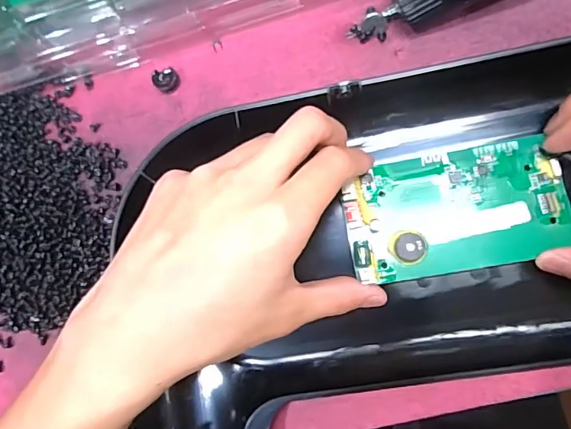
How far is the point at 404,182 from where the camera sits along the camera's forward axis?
24.6 cm

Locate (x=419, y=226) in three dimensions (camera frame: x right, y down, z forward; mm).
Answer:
(68, 6, 243)

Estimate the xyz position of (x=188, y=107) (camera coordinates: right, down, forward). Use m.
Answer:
(-0.057, -0.062, 0.268)

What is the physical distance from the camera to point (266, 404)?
23.6 cm

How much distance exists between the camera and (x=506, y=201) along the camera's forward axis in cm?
23.9

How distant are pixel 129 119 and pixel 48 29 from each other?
6.3 centimetres

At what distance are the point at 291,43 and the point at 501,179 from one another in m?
0.13

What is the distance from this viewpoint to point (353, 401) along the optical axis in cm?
24.9

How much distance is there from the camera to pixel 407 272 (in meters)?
0.24

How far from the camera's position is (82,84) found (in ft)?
0.91

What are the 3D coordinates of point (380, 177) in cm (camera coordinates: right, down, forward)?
(4.9, -1.9, 24.7)

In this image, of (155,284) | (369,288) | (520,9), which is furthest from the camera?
(520,9)

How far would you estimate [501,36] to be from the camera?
257 mm

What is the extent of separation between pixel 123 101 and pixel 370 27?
0.488ft

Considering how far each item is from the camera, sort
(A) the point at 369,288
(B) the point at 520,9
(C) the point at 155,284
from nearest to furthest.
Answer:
(C) the point at 155,284
(A) the point at 369,288
(B) the point at 520,9

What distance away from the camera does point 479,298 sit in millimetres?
258

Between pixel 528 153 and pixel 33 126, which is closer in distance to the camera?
pixel 528 153

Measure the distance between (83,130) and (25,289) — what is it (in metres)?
0.10

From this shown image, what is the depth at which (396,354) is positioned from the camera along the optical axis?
24.7 centimetres

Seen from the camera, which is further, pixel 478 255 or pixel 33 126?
pixel 33 126

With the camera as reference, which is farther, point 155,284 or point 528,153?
point 528,153

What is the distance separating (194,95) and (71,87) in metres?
0.08

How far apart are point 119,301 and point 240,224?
0.06m
